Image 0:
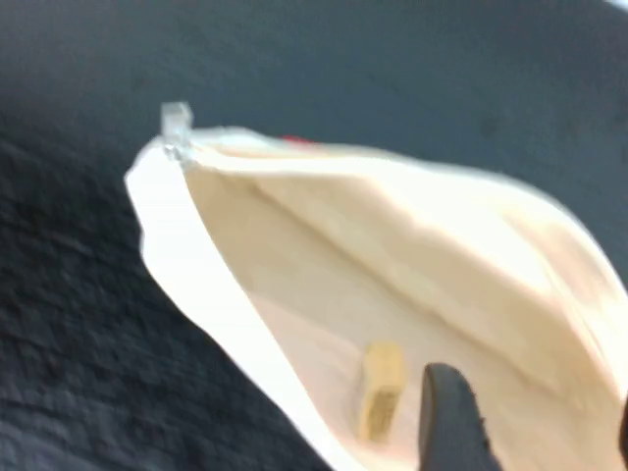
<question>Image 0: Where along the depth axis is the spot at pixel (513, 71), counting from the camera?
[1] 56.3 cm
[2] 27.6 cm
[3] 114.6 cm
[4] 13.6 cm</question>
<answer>2</answer>
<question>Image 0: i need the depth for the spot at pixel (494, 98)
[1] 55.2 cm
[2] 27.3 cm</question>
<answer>2</answer>
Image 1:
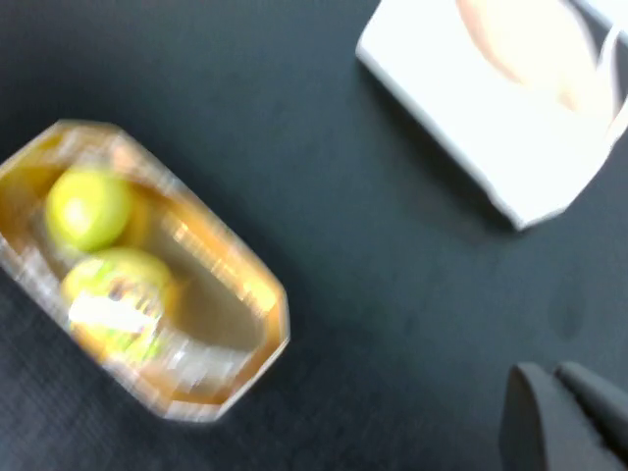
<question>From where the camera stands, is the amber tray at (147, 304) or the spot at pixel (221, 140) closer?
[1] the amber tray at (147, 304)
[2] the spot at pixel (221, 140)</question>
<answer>1</answer>
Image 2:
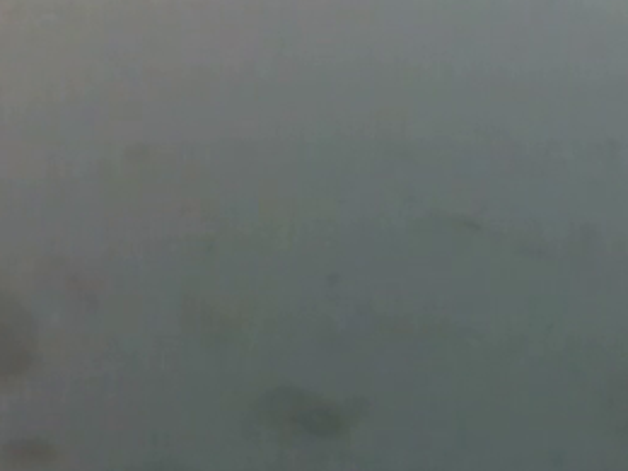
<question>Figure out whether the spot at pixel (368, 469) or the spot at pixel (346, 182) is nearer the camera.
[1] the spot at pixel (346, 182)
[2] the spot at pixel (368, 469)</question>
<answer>2</answer>
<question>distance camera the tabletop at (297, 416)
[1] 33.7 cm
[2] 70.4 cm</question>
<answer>1</answer>
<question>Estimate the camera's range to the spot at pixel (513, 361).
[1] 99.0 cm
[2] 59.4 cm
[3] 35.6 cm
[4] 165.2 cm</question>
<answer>3</answer>
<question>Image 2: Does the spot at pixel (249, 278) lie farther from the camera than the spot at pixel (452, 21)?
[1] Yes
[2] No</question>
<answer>2</answer>
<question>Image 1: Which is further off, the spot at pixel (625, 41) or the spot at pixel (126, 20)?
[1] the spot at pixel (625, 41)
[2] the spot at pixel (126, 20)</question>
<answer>1</answer>
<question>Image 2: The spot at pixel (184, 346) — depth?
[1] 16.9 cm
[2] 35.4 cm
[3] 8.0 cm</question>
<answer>2</answer>
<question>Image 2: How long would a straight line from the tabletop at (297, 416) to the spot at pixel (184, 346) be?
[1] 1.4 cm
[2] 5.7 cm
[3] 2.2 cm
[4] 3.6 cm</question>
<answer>4</answer>
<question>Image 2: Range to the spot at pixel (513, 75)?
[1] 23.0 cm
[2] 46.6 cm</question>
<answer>2</answer>
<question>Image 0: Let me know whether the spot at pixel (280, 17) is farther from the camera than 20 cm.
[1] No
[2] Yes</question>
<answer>2</answer>
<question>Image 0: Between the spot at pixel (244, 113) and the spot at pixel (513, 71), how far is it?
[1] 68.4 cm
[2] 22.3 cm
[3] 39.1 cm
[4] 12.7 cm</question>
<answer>4</answer>
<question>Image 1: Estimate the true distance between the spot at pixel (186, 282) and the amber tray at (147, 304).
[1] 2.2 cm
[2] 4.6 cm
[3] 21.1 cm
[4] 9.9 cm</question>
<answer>2</answer>
